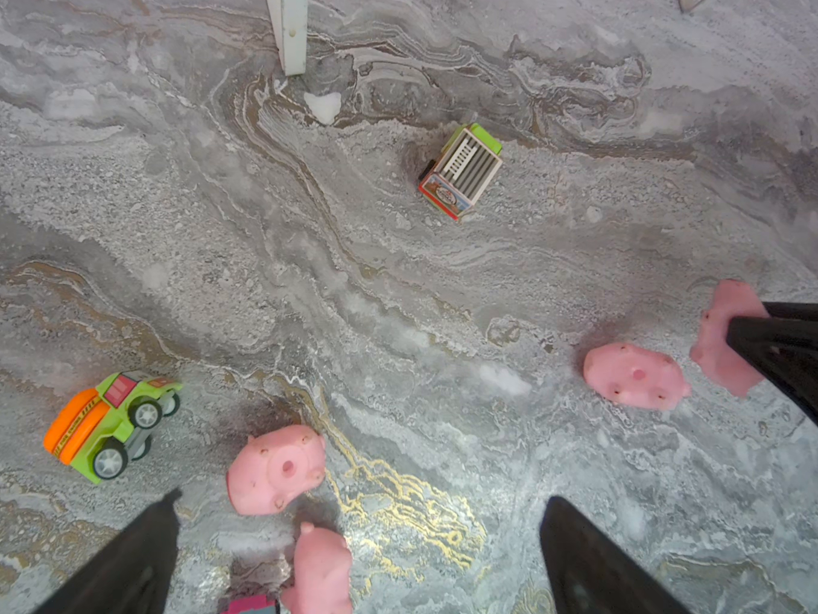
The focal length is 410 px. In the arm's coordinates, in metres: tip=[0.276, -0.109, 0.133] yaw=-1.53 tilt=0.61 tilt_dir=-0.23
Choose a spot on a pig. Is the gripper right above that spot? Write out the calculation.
Pig: pixel (631, 374)
Spot straight below the gripper: (316, 419)
Gap right in the picture ≈ 0.168 m
Gap up in the picture ≈ 0.020 m
Picture right, in the arm's axes = (cos(yaw), sin(yaw)) = (cos(-1.53), sin(-1.53)) = (0.041, -0.999)
Picture up, in the arm's axes = (-sin(yaw), cos(yaw)) = (0.999, 0.041)
Move = gap right × picture right + gap up × picture up = 0.168 × (0.041, -0.999) + 0.020 × (0.999, 0.041) = (0.027, -0.167) m
New position = tip + move = (0.276, -0.109) + (0.027, -0.167) = (0.303, -0.276) m
Length of the move = √(0.027² + (-0.167)²) = 0.169 m
Lined up (within 0.02 m)? 0.169 ≥ 0.02, so no
